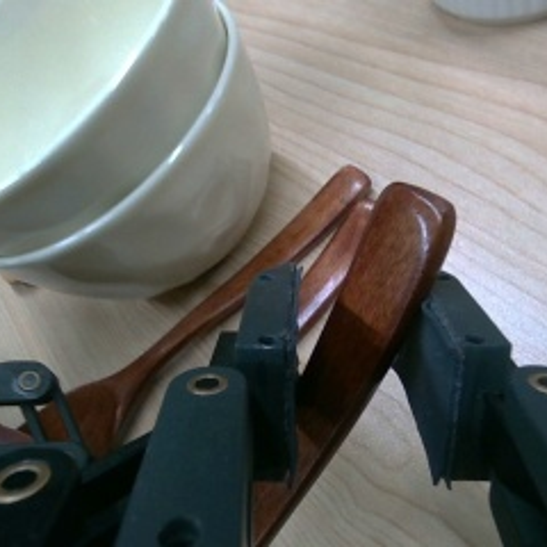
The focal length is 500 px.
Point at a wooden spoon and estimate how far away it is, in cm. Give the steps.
Pixel: (404, 245)
Opposite edges: (313, 355), (376, 382)
Apparent size = sqrt((376 - 313)^2 + (382 - 355)^2) = 69 px
Real size: about 1.2 cm
Distance from the camera = focal length * real size / apparent size = 500 * 1.2 / 69 = 8.7 cm
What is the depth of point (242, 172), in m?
0.162
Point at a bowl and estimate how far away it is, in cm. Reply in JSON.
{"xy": [53, 103], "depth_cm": 20.0}
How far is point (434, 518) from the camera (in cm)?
12.4
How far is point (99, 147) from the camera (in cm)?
11.8
